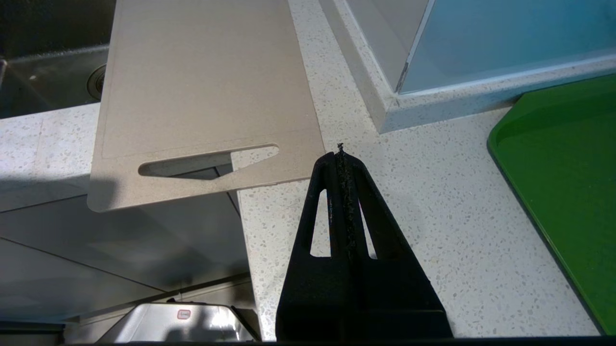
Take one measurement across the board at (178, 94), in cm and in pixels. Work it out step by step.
Physical span ~ 25.6 cm
Opposite edges: (100, 107), (306, 75)
Span in pixels = sqrt((306 - 100)**2 + (107 - 75)**2) = 208 px
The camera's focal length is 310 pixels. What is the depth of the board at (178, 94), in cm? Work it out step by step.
Depth = focal length * physical span / span in pixels = 310 * 25.6 / 208 = 38.2 cm
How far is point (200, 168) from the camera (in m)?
0.35
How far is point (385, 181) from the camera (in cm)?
34.1
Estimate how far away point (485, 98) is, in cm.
36.6
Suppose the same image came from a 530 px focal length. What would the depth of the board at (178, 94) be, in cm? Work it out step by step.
Depth = focal length * physical span / span in pixels = 530 * 25.6 / 208 = 65.2 cm
